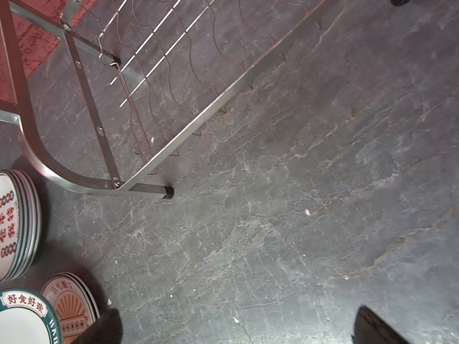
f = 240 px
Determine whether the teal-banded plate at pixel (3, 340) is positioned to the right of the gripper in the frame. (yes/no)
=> no
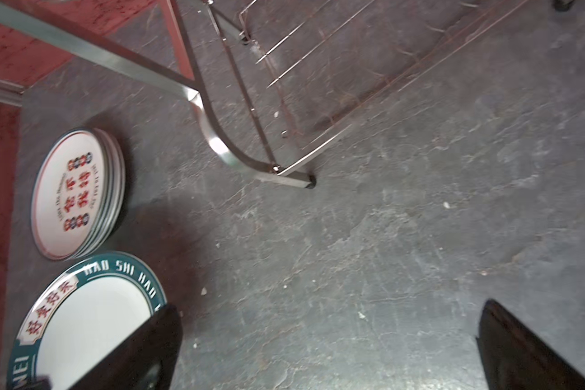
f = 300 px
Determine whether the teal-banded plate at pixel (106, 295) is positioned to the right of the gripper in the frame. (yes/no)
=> no
